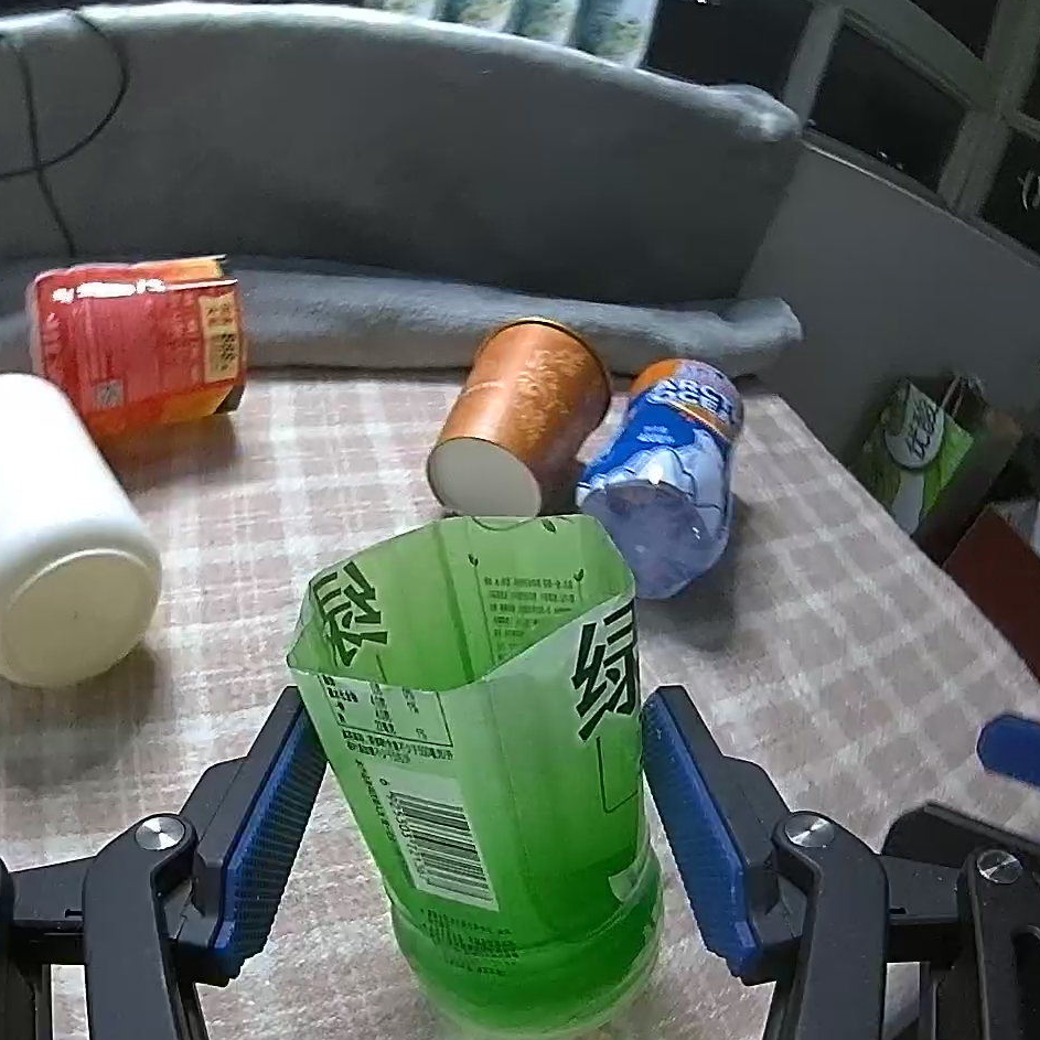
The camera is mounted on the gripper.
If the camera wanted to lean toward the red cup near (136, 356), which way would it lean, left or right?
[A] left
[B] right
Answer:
A
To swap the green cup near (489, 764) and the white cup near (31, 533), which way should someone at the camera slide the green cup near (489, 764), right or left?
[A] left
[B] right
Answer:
A
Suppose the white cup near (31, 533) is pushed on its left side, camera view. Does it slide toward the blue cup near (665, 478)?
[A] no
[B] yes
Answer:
B
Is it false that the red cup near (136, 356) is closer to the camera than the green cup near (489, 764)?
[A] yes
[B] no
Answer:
A
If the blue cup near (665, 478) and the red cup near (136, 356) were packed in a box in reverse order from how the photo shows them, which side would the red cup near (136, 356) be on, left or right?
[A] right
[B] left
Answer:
A
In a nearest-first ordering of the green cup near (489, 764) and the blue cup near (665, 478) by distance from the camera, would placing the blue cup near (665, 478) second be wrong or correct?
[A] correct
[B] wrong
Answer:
A
